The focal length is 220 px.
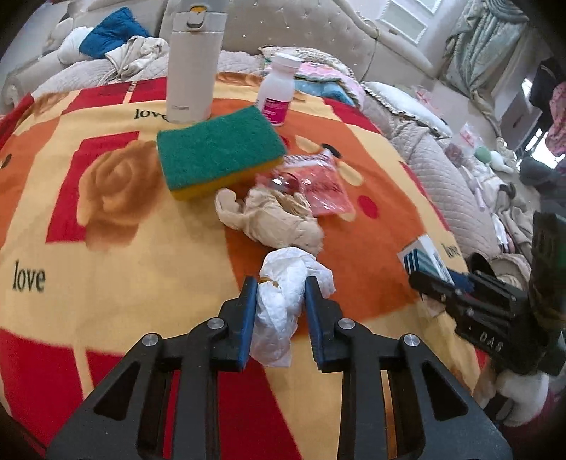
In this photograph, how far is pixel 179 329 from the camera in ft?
0.392

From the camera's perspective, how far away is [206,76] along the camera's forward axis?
0.656 ft

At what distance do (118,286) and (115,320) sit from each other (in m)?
0.025

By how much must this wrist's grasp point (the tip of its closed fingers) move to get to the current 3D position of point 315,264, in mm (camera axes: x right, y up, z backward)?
(21, 15, 3)

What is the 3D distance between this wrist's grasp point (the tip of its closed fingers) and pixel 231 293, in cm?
3.7

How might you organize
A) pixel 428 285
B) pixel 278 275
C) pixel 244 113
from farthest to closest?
pixel 244 113, pixel 428 285, pixel 278 275

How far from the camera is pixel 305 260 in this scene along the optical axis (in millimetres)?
126

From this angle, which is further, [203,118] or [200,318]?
[203,118]

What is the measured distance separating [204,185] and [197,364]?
125 millimetres

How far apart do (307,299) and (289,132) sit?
0.252 m

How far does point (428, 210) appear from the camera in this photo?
291 millimetres

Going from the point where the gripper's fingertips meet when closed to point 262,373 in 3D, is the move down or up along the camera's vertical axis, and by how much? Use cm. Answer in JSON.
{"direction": "down", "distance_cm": 5.7}

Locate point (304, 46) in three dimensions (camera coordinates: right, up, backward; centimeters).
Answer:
(15.7, 117.1, -100.8)

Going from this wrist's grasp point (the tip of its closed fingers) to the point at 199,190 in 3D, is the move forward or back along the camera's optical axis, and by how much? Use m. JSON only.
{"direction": "forward", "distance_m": 0.023}

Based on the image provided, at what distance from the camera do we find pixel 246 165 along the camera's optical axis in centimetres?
15.6

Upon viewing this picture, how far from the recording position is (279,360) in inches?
4.11

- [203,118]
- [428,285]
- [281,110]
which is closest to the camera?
[428,285]

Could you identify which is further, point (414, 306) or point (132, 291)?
point (414, 306)

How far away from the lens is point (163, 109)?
0.793 ft

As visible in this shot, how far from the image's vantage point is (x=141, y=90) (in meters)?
0.272

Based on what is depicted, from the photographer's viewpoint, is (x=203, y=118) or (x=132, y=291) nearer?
(x=132, y=291)

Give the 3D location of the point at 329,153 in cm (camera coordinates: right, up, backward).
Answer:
(5.1, 8.1, -21.4)

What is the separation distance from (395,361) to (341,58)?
5.473ft

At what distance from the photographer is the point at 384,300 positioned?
0.176 metres

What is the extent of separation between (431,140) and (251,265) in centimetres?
131.2

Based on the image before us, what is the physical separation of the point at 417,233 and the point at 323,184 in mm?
155

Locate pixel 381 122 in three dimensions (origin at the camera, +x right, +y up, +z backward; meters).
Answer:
(0.555, 0.589, -0.990)
